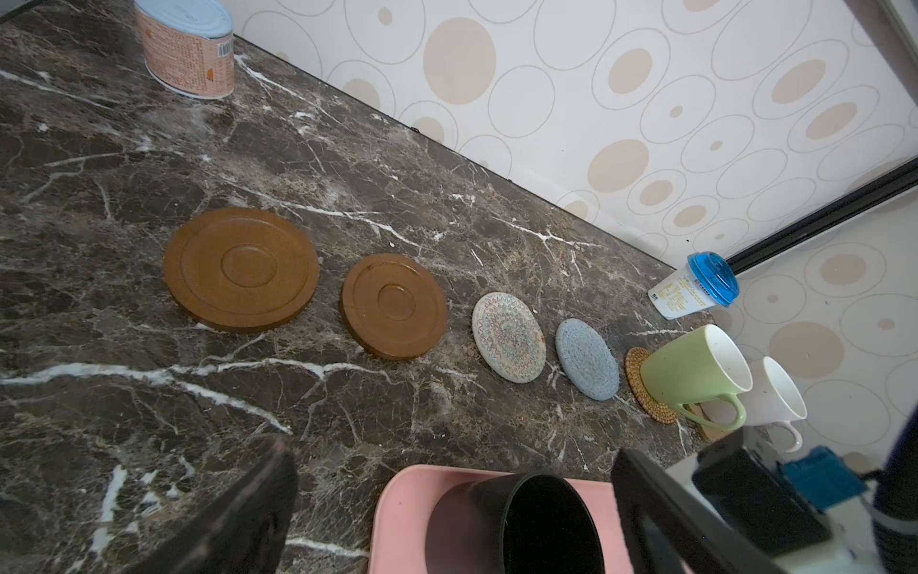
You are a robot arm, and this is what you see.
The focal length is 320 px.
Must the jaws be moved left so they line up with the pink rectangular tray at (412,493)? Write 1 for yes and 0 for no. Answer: 1
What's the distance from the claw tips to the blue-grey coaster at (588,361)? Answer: The fingertips are 380 mm from the blue-grey coaster.
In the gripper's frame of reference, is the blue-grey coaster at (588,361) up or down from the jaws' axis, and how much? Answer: The gripper should go 188 mm down.
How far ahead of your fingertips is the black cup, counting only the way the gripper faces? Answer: About 86 mm along the axis.
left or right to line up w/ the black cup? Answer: Right for the black cup.
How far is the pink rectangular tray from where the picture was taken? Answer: Close to 252 mm.
